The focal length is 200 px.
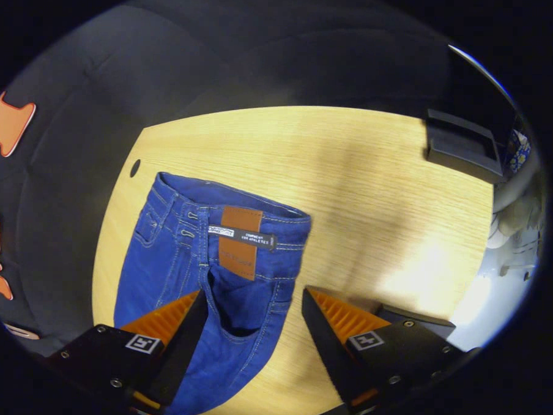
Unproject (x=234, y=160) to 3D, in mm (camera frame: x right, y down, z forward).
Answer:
(-49, -65, 224)

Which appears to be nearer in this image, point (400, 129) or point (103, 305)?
point (400, 129)

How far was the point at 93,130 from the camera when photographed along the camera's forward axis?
0.963 feet

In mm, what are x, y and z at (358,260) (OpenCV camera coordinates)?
(66, 46, 140)

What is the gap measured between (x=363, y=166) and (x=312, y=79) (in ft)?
1.726

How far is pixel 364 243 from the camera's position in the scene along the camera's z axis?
0.142 meters

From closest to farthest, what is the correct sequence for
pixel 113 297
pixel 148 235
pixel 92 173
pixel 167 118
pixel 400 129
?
pixel 400 129
pixel 148 235
pixel 113 297
pixel 92 173
pixel 167 118

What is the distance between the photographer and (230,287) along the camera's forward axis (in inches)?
6.31

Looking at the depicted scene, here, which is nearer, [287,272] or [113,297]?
[287,272]

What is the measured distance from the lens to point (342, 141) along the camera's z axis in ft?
0.568

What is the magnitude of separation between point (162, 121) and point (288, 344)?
2.170 ft

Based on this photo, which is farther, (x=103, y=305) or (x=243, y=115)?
(x=103, y=305)

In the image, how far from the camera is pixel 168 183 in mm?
261

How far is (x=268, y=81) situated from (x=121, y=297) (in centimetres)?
75.7

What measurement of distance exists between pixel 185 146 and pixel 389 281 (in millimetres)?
339

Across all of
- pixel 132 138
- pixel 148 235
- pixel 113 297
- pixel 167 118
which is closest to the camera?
pixel 148 235

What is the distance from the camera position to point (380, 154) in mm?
154

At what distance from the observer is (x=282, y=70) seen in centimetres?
44.4

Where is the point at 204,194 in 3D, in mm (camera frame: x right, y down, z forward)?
(-84, -18, 216)

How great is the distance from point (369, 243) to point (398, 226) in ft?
0.096

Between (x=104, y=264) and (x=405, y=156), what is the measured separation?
62.7cm

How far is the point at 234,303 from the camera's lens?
0.154 metres

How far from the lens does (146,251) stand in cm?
23.7
